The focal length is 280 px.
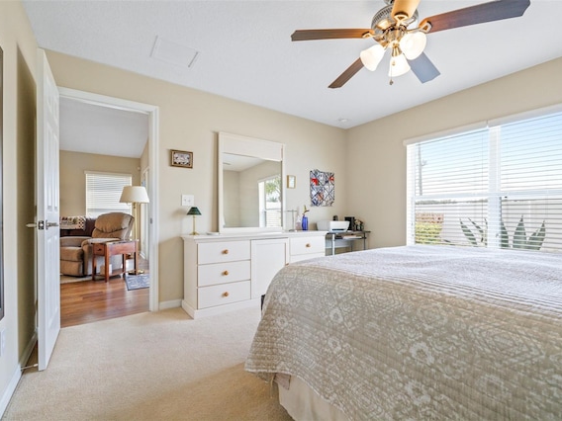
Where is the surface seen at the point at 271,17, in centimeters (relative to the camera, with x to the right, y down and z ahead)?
(-7, -141, 202)

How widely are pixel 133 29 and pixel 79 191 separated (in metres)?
5.56

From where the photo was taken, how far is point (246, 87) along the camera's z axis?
3144 mm

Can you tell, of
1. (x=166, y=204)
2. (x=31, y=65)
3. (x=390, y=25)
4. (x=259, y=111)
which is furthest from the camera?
(x=259, y=111)

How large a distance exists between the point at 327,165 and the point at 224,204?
186 centimetres

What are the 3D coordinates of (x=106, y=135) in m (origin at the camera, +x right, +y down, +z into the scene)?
(-3.25, -1.39, 5.27)

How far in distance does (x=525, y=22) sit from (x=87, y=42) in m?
3.46

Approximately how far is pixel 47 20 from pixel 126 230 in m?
3.50

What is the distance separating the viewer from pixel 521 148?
107 inches

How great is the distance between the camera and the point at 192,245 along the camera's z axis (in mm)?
2861

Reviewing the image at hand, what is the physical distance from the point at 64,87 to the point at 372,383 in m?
3.30

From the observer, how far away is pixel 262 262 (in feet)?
10.4

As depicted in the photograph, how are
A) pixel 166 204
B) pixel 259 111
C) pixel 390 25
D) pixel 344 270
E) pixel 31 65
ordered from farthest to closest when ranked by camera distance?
pixel 259 111
pixel 166 204
pixel 31 65
pixel 390 25
pixel 344 270

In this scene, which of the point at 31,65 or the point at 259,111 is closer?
the point at 31,65

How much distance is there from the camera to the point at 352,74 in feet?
6.83

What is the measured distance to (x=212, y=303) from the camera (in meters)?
2.84

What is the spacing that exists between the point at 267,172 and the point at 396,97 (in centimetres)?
185

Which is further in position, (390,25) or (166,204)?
(166,204)

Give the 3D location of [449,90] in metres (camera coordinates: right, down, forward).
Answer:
(1.93, -1.37, 3.11)

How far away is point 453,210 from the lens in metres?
3.28

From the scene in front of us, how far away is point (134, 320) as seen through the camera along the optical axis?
271 cm

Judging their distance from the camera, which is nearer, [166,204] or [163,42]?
[163,42]

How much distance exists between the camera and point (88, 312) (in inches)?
115
